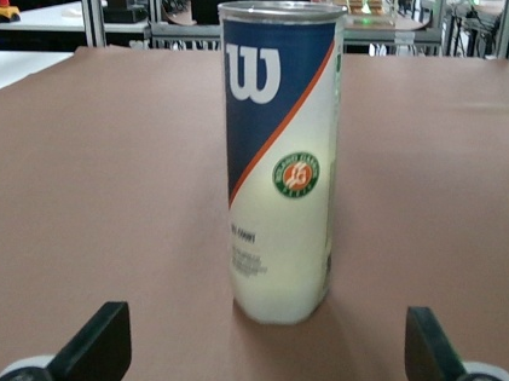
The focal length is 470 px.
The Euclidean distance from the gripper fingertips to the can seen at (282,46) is 14.7 centimetres.
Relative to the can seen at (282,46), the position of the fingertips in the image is lower.
